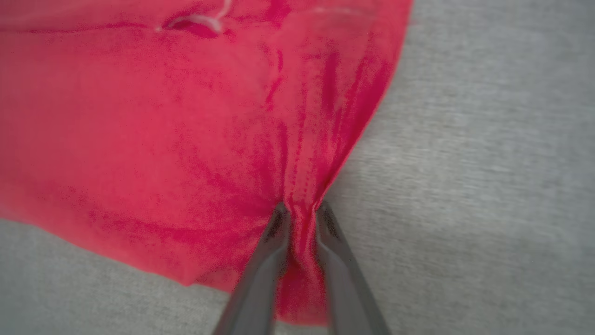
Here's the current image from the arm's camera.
Input: Taking the surface at (328,164) as the closer one, how much farther is the surface at (110,271)? Measure in inches. Answer in JSON.
Output: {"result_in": 1}
Input: What distance is the surface at (549,230) from the camera at? Measure in inches. Answer in JSON.
Output: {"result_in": 3}
Input: Using depth, how far is the surface at (110,271) from the surface at (308,144)? Measure in inches. Answer in JSON.
Output: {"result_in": 5}
Input: I'd like to know the distance between the surface at (97,184) and the surface at (549,230). Measure in inches. Answer in JSON.
Output: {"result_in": 7}
Input: Depth estimate for the surface at (165,73), please. Measure in inches. Answer in JSON.
Output: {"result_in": 4}
Input: How far into the scene is the surface at (97,184), counting from the camera? Measure in inches. Answer in JSON.
Output: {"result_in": 4}
Input: What distance separates the surface at (188,223) from the camera? Measure in inches. Answer in JSON.
Output: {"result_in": 4}
